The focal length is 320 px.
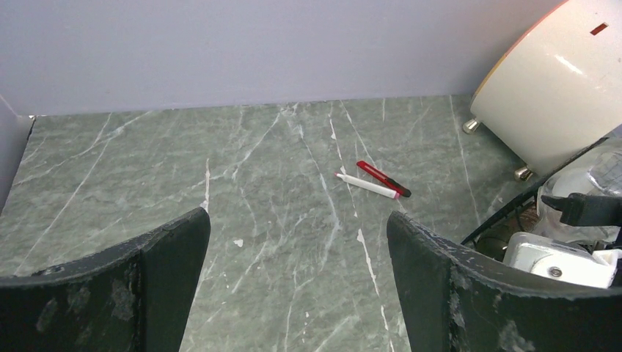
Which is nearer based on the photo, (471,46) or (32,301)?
(32,301)

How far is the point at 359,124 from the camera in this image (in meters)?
0.596

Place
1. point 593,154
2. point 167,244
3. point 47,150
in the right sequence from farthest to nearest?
point 47,150
point 593,154
point 167,244

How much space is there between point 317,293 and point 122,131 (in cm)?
41.7

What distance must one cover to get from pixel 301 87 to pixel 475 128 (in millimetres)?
340

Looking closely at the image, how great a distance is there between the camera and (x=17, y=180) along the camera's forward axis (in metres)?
0.467

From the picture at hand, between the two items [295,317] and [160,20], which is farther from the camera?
[160,20]

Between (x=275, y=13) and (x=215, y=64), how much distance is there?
13.0 centimetres

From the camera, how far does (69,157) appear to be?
0.496m

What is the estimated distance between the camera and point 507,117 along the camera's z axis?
1.638ft

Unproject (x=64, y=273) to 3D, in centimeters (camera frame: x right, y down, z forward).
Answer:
(-5.7, 2.2, 7.3)

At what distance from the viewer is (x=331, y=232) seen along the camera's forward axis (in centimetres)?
47.4

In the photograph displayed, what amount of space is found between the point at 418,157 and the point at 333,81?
21.0cm

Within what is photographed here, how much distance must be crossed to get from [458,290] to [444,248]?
0.063ft

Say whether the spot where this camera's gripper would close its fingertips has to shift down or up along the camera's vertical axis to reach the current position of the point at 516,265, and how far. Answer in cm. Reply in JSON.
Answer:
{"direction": "down", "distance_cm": 3.4}

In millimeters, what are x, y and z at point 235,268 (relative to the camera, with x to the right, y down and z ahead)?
(-102, 124, 431)

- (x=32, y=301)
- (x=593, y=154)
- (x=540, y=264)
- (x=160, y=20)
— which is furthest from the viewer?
(x=160, y=20)

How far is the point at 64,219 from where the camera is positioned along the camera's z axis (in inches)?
17.41

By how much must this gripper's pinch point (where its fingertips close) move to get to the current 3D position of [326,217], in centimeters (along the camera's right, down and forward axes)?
(3.1, 4.3, 33.7)

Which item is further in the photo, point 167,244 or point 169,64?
point 169,64

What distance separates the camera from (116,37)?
1.509ft

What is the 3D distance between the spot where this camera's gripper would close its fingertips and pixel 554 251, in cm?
15.0

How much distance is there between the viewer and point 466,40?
22.30 inches

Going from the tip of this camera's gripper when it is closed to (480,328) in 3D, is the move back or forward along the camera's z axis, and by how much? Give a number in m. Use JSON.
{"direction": "back", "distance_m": 0.081}

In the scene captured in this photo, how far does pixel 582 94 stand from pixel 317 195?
0.382 meters

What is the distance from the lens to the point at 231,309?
0.403 m

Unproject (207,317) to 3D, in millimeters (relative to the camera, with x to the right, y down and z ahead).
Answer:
(-129, 175, 395)
